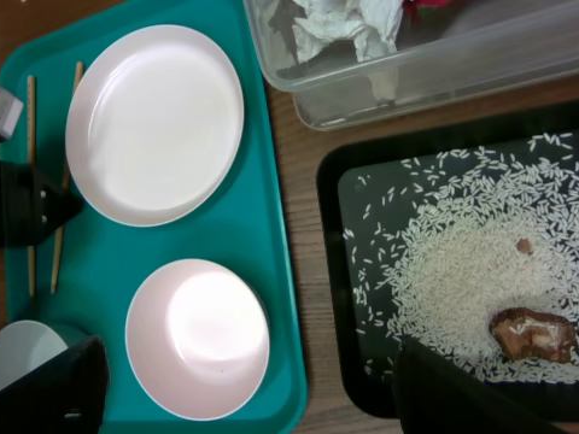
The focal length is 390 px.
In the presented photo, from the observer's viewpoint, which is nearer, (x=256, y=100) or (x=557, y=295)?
(x=557, y=295)

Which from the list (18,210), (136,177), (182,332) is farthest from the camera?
(136,177)

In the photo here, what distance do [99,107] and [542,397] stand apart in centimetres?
43.1

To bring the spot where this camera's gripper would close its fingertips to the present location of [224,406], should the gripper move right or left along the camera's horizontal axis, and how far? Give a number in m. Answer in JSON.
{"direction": "left", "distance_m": 0.041}

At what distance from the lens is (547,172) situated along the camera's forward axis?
0.940 feet

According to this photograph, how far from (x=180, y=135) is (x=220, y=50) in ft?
0.271

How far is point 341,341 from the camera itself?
0.305 metres

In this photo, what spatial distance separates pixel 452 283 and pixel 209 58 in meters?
0.272

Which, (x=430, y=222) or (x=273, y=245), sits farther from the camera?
(x=273, y=245)

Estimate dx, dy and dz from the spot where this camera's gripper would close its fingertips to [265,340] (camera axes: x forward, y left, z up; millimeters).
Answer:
(213, 9, -63)

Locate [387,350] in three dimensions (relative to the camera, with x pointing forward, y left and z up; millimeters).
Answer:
(303, -73, -100)

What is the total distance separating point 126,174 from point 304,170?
6.78 inches

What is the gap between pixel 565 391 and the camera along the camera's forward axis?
0.275 meters

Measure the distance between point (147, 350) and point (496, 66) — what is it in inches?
13.17

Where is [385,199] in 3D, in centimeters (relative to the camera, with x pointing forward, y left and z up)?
(31.1, -7.3, 1.3)

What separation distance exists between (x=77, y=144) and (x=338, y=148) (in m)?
0.252

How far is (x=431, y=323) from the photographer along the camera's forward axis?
29.6 centimetres

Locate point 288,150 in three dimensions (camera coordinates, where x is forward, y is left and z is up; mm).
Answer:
(332, 1, 56)

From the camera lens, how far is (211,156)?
34.3 cm

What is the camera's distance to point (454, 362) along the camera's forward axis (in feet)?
0.953

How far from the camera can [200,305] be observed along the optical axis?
13.17 inches

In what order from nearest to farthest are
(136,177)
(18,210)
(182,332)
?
(18,210) → (182,332) → (136,177)

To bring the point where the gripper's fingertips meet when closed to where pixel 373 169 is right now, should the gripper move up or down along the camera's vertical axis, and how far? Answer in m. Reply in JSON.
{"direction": "up", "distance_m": 0.072}

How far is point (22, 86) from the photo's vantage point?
40.8 cm

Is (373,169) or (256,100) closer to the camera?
(373,169)

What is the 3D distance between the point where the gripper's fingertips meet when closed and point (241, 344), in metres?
0.242

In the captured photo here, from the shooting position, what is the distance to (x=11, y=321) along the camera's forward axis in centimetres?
37.3
